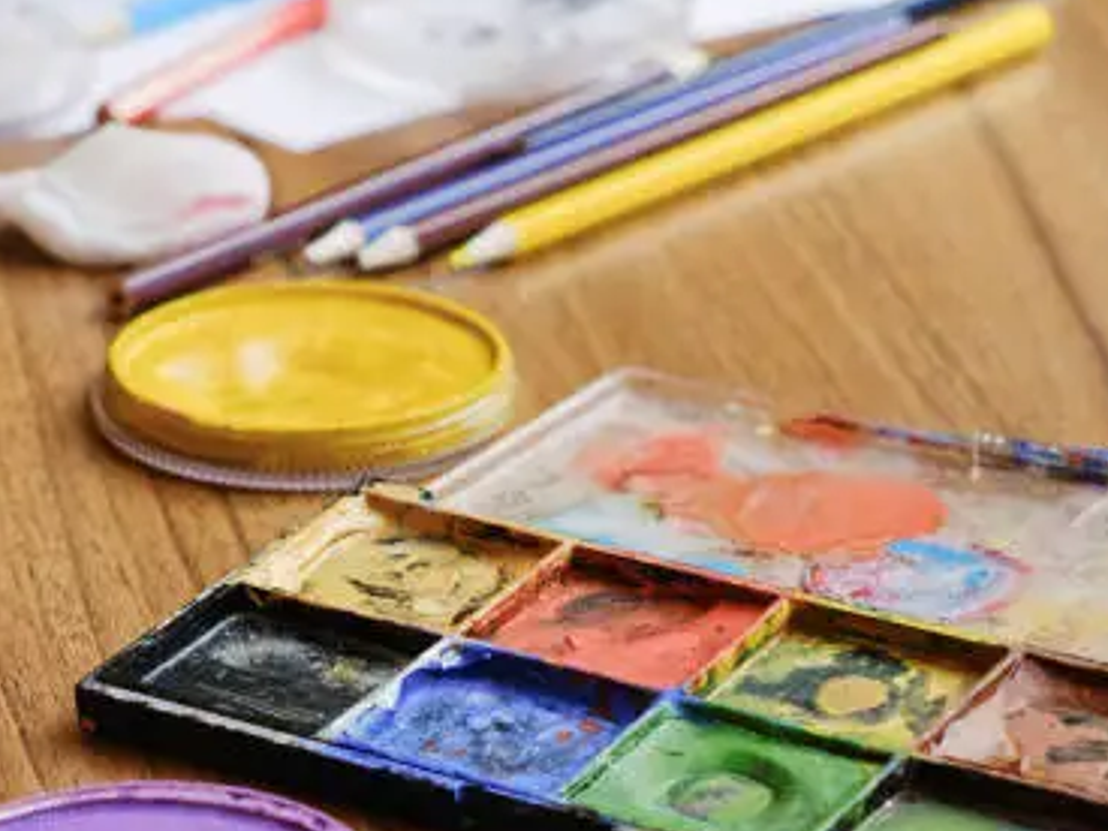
| the yellow jar lid seen at 308,374 span | 6 cm |
| the purple pencil seen at 374,191 depth estimate | 90 cm |
| nearest pick (the yellow pencil seen at 760,136, the watercolor paint set seen at 790,663) | the watercolor paint set |
